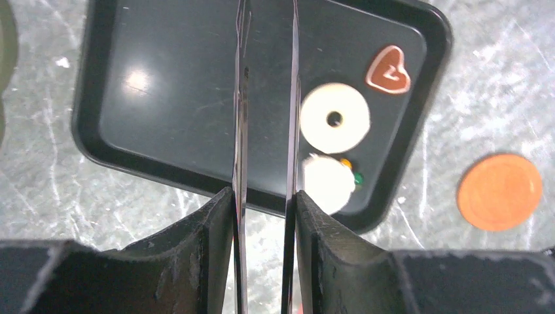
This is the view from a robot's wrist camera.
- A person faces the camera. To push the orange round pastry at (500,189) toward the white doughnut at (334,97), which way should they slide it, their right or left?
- right
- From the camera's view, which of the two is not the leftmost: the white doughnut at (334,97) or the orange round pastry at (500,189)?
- the orange round pastry
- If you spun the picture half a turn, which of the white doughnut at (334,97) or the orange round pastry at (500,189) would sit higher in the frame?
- the orange round pastry
